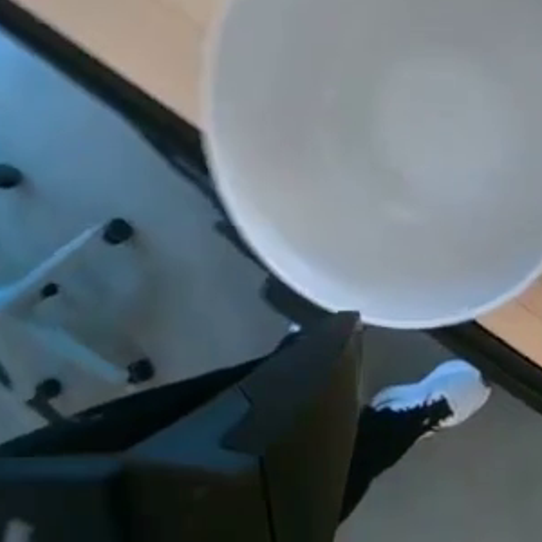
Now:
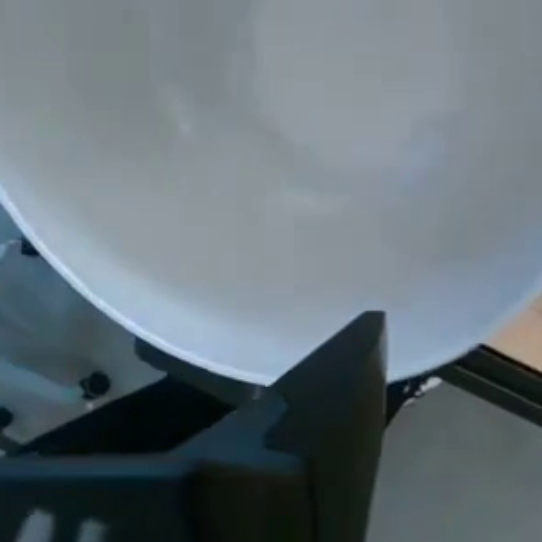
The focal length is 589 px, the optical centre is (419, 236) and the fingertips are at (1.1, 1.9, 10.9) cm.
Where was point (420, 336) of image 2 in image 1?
[427, 308]
